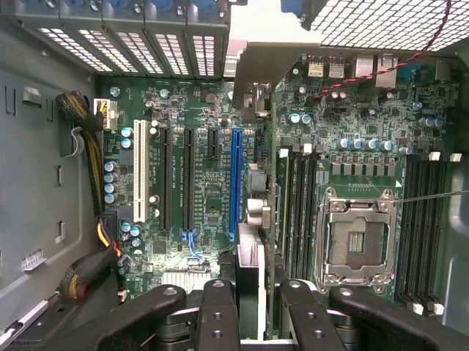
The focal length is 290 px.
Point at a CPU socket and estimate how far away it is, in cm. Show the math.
Position in the image: (355, 232)
Endpoints: (317, 238), (394, 243)
Span in the image = √((394 − 317)² + (243 − 238)²) = 77 px
Real span ≈ 7.6 cm
Distance from the camera = focal length × real span ÷ span in the image = 290 × 7.6 ÷ 77 = 28.6 cm
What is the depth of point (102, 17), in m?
0.138
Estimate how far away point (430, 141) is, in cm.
26.6
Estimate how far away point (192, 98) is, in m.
0.249
